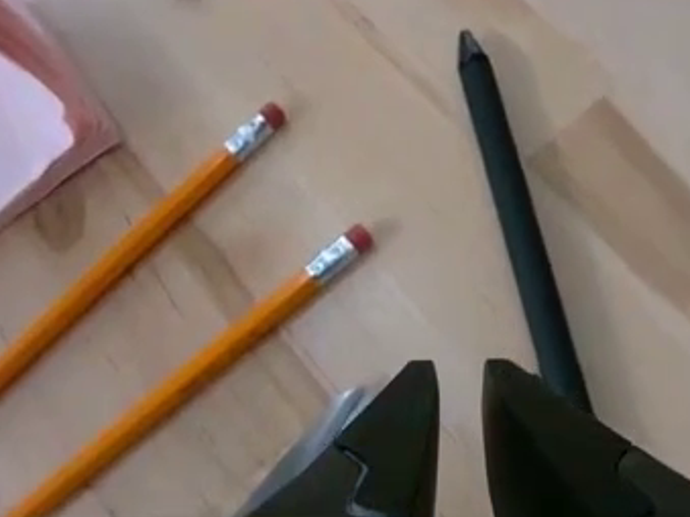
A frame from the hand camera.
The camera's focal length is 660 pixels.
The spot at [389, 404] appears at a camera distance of 84 mm.
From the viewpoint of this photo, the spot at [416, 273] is 178 mm away.
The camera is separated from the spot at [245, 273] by 190 mm.
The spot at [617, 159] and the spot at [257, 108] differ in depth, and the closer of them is the spot at [617, 159].
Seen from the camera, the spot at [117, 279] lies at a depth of 199 mm.
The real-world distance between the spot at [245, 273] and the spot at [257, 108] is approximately 53 mm.
